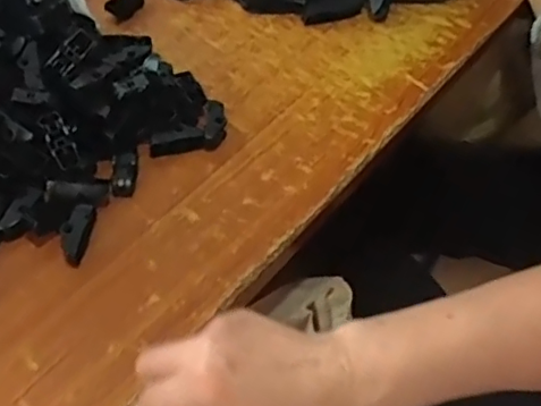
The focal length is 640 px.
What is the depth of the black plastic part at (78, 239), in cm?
47.9
